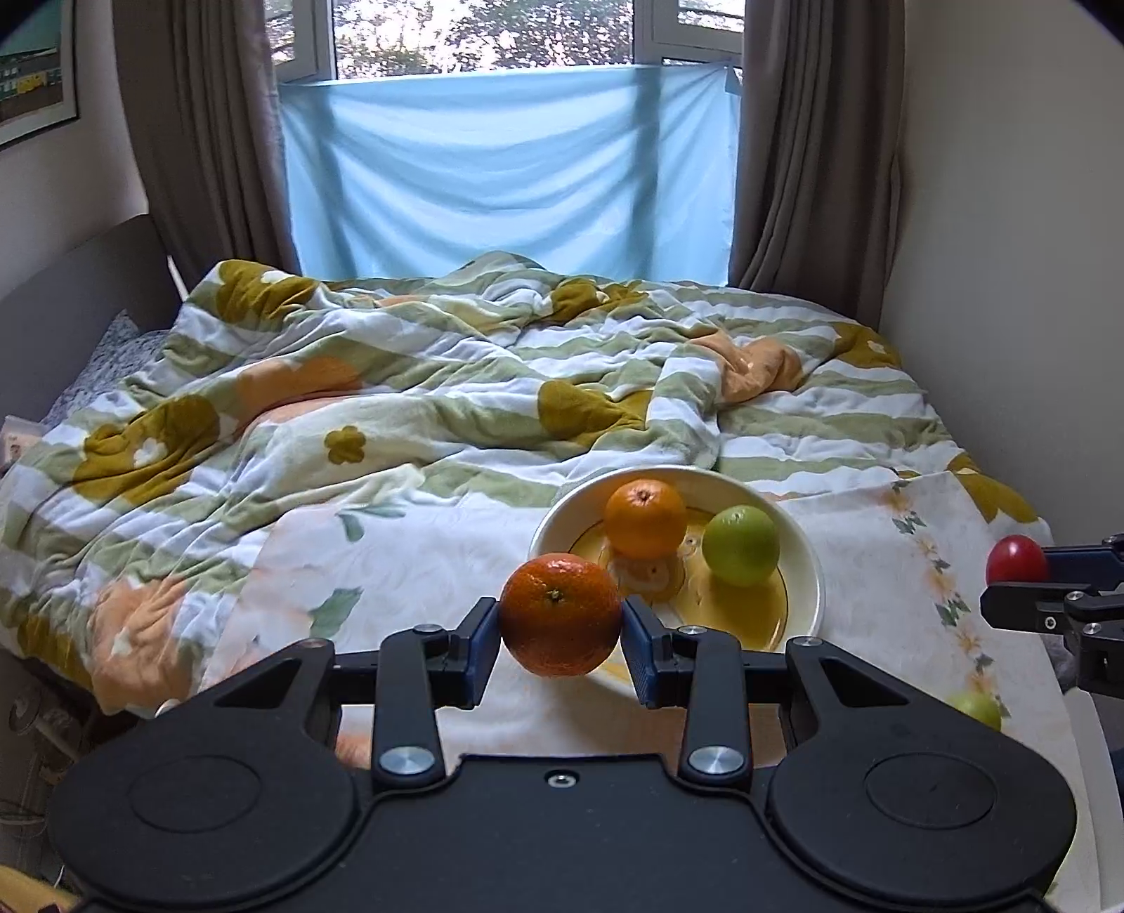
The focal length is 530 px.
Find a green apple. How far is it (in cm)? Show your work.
Location: (739, 540)
Opposite edges: (740, 505), (740, 586)
Size in the image = 586 - 505 = 81 px
Actual size ≈ 5.3 cm
Depth = focal length × actual size / size in the image = 530 × 5.3 / 81 = 34.7 cm
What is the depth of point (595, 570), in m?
0.137
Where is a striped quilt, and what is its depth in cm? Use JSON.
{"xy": [501, 381], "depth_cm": 81.3}
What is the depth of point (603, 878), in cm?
4.3
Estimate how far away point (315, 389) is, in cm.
81.6
